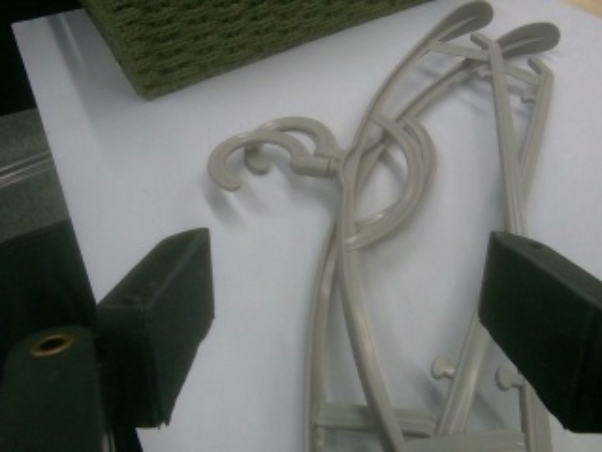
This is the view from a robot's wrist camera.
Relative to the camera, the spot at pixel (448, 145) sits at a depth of 29.2 cm.
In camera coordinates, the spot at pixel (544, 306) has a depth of 7.7 cm.
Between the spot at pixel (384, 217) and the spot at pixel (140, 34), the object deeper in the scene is the spot at pixel (140, 34).
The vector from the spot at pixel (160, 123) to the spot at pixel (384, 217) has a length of 19.4 cm.
